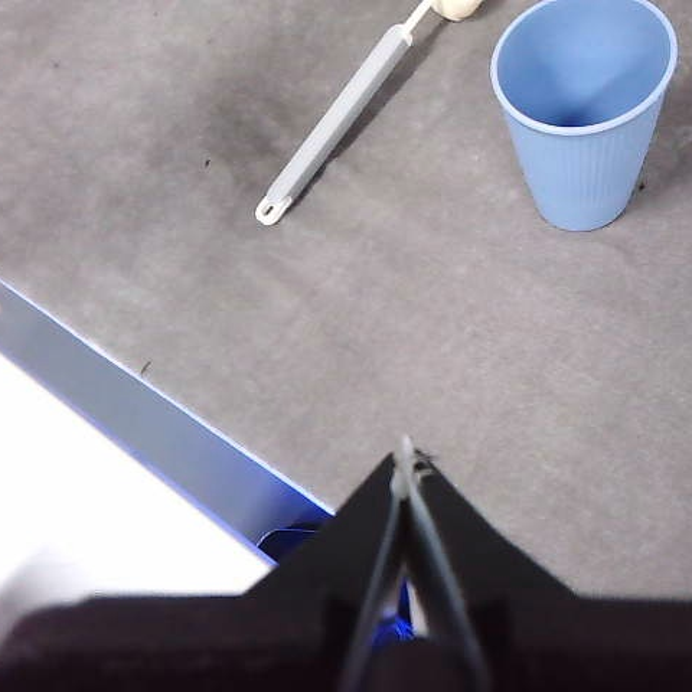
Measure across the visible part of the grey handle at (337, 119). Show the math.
True size ≈ 16.0 cm
Edge pixels: (261, 222), (404, 30)
Apparent size = √((404 − 261)² + (222 − 30)²) = 239 px
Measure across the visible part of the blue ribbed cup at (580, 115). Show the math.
True size ≈ 6.6 cm
Edge pixels: (505, 115), (656, 115)
Apparent size = 656 − 505 = 151 px
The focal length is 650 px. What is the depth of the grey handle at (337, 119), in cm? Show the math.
Distance = focal length × true size / apparent size = 650 × 16.0 / 239 = 43.5 cm
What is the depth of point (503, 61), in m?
0.310
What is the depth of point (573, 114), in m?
0.366
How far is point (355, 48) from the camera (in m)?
0.478
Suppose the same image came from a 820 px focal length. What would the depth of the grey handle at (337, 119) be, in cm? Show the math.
Distance = focal length × true size / apparent size = 820 × 16.0 / 239 = 54.9 cm
